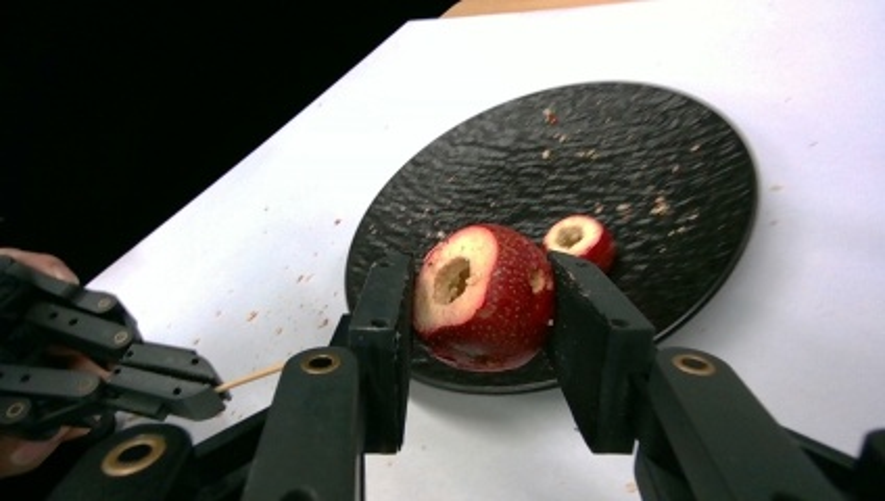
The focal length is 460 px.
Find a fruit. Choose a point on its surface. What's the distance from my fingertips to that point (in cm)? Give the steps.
Where the fingertips would meet: at (477, 276), depth ~ 11.2 cm
Fruit: at (483, 284), depth ~ 8.8 cm
Forward = object depth - fingertip depth = 8.8 - 11.2 = -2.4 cm
Right of the fingertips ~ -0.1 cm
Down from the fingertips ~ 0.0 cm
Total distance = sqrt(forward**2 + right**2 + down**2) = sqrt((-2.4)**2 + (-0.1)**2 + 0.0**2) = 2.4 cm
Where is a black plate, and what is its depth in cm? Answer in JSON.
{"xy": [612, 151], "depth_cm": 24.7}
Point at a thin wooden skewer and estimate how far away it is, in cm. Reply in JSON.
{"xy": [261, 372], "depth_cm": 26.2}
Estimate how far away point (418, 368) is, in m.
0.196
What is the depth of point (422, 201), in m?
0.290
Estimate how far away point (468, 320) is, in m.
0.086
